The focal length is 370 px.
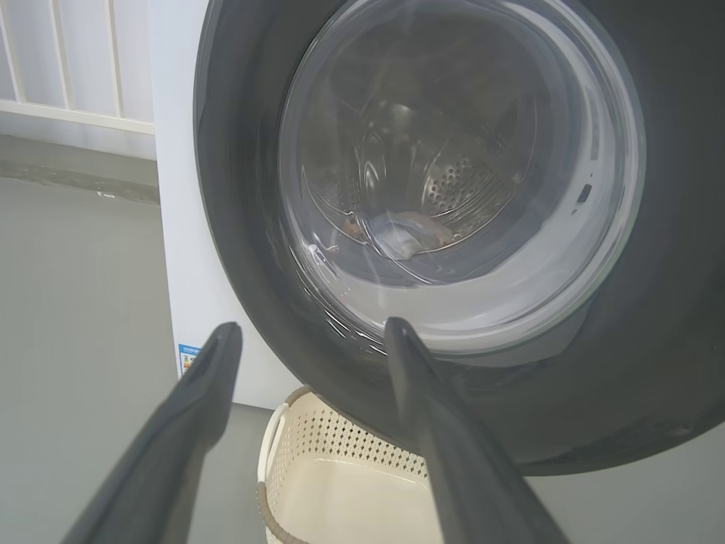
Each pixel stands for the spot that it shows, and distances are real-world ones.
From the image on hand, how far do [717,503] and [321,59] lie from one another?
102.0 centimetres

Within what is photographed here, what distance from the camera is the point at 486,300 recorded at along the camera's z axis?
511 mm

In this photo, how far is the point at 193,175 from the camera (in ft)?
1.449

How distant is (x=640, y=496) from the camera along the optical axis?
0.668m

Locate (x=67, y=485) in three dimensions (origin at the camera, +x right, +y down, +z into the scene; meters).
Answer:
(-0.406, 0.295, 0.438)

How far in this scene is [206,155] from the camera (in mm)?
393

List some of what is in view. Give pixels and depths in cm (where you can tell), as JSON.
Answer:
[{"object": "white railing", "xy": [22, 105], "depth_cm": 103.0}, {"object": "basket", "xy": [331, 446], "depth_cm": 59.8}, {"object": "door", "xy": [708, 303]}, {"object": "glass", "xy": [402, 235]}]

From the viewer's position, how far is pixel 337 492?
53.8 cm

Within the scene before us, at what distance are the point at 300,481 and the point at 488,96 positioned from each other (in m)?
0.576

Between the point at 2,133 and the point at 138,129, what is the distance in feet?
1.789

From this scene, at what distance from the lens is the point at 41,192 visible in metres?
1.087

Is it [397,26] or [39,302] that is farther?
[39,302]

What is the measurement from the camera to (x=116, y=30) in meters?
0.937

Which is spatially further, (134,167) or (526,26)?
(134,167)

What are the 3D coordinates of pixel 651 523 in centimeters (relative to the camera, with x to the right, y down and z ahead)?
(49.5, 42.9, 62.5)

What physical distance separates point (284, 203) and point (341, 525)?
451 mm

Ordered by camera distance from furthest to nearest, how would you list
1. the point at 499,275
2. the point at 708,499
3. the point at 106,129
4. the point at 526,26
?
the point at 106,129
the point at 708,499
the point at 499,275
the point at 526,26

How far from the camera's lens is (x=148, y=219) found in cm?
107.5
